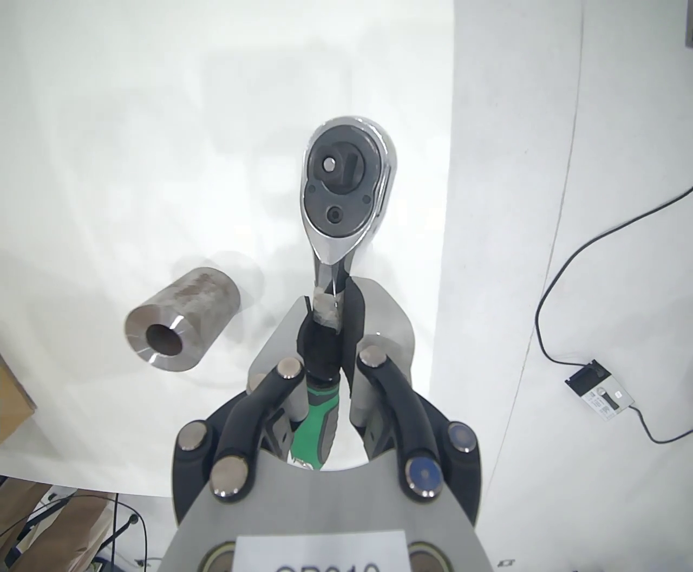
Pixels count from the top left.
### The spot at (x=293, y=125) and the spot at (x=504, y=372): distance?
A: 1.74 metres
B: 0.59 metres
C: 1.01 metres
C

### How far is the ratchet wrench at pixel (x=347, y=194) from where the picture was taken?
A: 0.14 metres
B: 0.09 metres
B

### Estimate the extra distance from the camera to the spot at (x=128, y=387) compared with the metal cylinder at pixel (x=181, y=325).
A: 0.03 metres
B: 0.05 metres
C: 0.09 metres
C

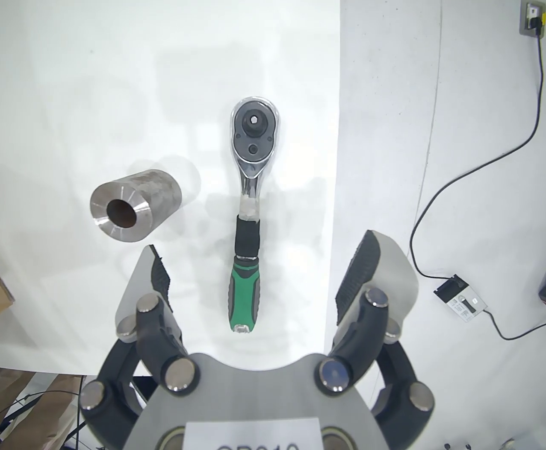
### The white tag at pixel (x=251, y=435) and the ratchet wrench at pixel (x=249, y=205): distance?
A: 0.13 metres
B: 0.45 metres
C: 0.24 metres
A

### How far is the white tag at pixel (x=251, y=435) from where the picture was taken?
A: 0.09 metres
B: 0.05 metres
B

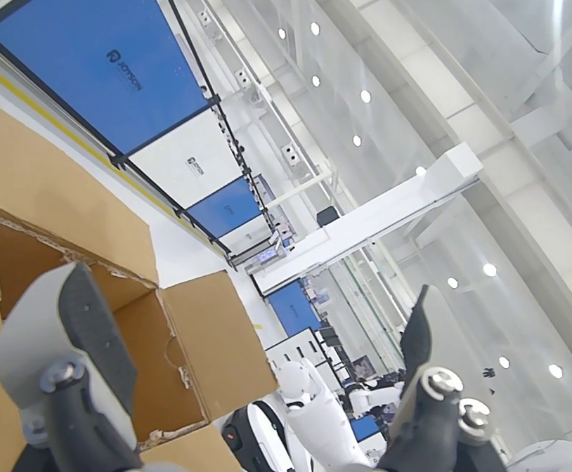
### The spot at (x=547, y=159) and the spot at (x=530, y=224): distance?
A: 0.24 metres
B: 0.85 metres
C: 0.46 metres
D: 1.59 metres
B

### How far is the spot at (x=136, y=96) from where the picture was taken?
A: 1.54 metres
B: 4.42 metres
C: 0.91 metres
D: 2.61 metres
D

